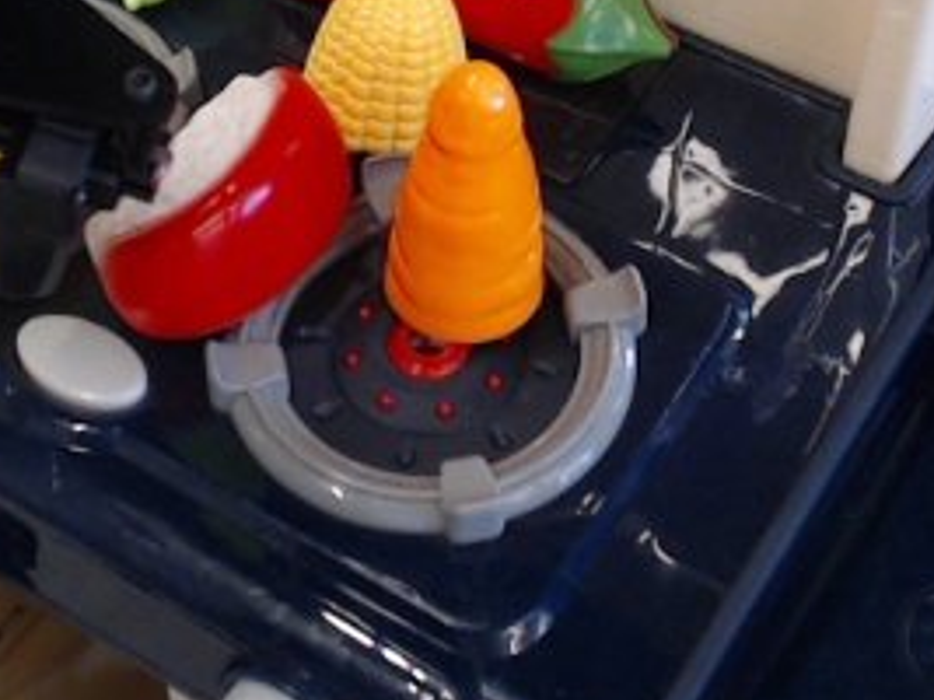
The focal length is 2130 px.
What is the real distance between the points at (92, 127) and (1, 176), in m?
0.02
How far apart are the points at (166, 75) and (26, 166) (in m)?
0.03
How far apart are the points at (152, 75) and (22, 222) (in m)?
0.04
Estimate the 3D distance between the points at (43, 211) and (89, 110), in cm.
2.6
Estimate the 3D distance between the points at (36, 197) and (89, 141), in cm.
1.3
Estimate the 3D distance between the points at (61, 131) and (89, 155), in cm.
0.7
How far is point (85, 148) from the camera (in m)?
0.36
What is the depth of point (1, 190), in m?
0.36
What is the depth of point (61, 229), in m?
0.36
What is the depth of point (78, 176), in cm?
35.7
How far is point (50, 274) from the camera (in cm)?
38.3
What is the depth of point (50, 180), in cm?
35.4
